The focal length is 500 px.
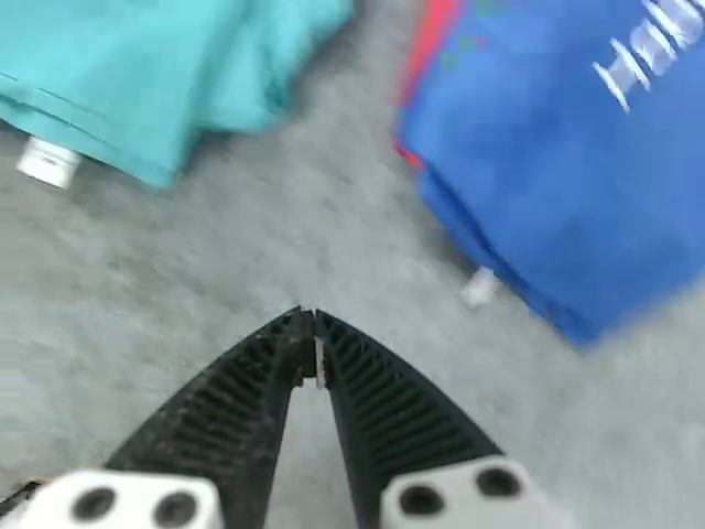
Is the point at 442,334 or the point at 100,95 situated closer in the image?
the point at 100,95

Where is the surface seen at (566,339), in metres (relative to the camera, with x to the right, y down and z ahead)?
(0.116, 0.044, 0.264)

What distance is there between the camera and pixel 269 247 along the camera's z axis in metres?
0.230

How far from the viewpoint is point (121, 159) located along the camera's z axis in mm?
205

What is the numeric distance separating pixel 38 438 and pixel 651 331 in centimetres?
31.0

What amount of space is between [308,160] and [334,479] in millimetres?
158

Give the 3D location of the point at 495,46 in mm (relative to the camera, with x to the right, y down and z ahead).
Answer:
(58, -82, 197)

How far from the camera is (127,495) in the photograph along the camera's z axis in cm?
7.3

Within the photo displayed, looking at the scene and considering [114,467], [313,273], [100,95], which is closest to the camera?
[114,467]

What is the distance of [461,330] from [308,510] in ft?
0.388

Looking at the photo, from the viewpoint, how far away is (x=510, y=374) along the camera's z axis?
26.1 centimetres

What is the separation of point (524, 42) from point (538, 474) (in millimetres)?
218

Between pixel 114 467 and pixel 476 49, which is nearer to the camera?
pixel 114 467

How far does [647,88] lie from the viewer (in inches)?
8.30

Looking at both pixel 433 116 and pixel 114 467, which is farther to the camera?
pixel 433 116

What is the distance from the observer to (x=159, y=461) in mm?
83

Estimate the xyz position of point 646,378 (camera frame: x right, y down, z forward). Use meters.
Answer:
(0.164, 0.067, 0.276)

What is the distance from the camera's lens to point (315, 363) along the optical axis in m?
0.126

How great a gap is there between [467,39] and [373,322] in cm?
13.1

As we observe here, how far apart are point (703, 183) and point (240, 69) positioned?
0.203m

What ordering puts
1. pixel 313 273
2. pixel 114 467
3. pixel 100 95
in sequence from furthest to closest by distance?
1. pixel 313 273
2. pixel 100 95
3. pixel 114 467

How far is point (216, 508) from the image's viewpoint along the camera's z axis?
0.072m

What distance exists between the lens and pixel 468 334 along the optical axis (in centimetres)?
25.4
